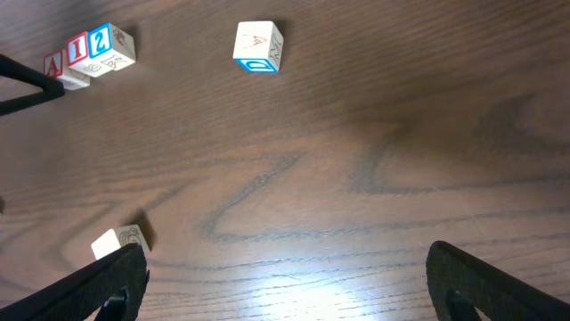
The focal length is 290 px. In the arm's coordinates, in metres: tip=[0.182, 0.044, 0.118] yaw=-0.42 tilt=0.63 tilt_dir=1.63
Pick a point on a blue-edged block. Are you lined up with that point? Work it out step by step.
Blue-edged block: pixel (260, 66)
Going straight down, the gripper lands at: (338, 225)
Error right in the picture ~ -0.058 m
Error up in the picture ~ 0.128 m
Picture right, in the arm's axes = (cos(yaw), sin(yaw)) = (cos(-0.42), sin(-0.42)) = (0.913, -0.408)
Picture up, in the arm's axes = (-sin(yaw), cos(yaw)) = (0.408, 0.913)
Move = error right * picture right + error up * picture up = -0.058 * (0.913, -0.408) + 0.128 * (0.408, 0.913) = (-0.001, 0.141) m
New position = tip + move = (0.182, 0.044) + (-0.001, 0.141) = (0.181, 0.185) m
Length of the move = sqrt((-0.001)**2 + 0.141**2) = 0.141 m
Lined up (within 0.02 m)? 0.141 >= 0.02, so no
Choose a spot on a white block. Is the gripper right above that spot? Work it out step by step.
White block: pixel (258, 48)
Going straight down, the gripper lands at: (338, 225)
Error right in the picture ~ -0.054 m
Error up in the picture ~ 0.136 m
Picture right, in the arm's axes = (cos(yaw), sin(yaw)) = (cos(-0.42), sin(-0.42)) = (0.913, -0.408)
Picture up, in the arm's axes = (-sin(yaw), cos(yaw)) = (0.408, 0.913)
Move = error right * picture right + error up * picture up = -0.054 * (0.913, -0.408) + 0.136 * (0.408, 0.913) = (0.006, 0.146) m
New position = tip + move = (0.182, 0.044) + (0.006, 0.146) = (0.188, 0.190) m
Length of the move = sqrt(0.006**2 + 0.146**2) = 0.146 m
Lined up (within 0.02 m)? 0.146 >= 0.02, so no
